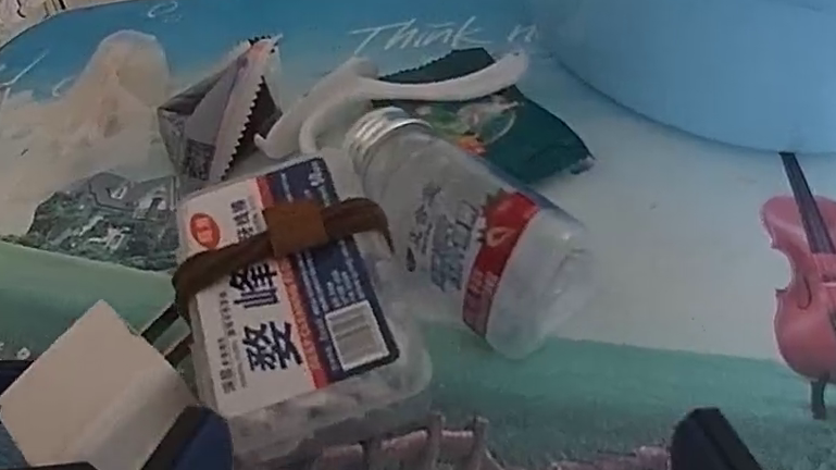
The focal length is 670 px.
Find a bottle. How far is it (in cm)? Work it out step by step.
Location: (504, 257)
Edge pixels: (416, 280), (500, 173)
Size in the image = sqrt((500 - 416)**2 + (280 - 173)**2) = 136 px
Real size ~ 3.3 cm
Distance from the camera = focal length * real size / size in the image = 670 * 3.3 / 136 = 16.3 cm
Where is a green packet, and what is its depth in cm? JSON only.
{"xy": [523, 139], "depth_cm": 21.8}
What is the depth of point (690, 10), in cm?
17.2
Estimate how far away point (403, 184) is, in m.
0.17
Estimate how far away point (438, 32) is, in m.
0.30
